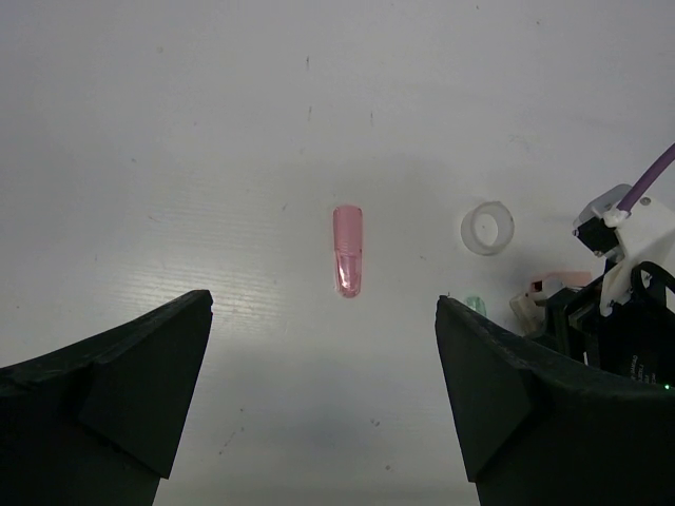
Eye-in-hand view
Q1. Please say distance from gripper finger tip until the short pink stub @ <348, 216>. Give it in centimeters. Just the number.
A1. 25

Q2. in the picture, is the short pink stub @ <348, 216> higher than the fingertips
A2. yes

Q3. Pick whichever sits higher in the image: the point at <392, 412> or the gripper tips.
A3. the gripper tips

